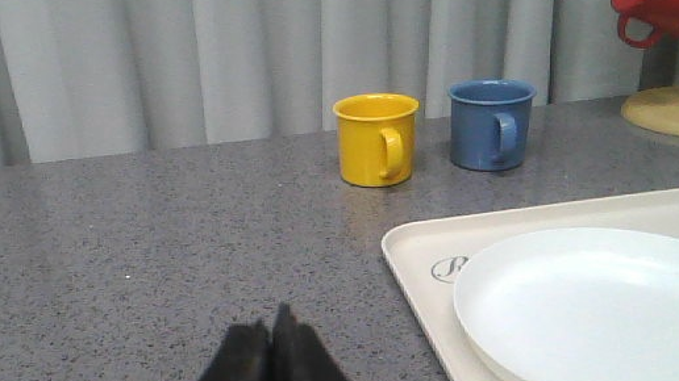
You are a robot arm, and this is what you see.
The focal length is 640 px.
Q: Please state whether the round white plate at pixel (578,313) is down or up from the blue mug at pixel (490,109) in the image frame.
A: Down.
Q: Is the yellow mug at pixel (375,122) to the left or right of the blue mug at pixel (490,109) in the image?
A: Left.
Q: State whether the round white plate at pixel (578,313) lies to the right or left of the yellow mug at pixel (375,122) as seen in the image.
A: Right.
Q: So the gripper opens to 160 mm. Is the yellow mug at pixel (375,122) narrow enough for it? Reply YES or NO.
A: YES.
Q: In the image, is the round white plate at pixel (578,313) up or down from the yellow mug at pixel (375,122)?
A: Down.
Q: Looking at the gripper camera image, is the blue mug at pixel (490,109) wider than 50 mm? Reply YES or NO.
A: YES.
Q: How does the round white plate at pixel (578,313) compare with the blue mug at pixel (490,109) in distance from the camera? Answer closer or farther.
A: Closer.
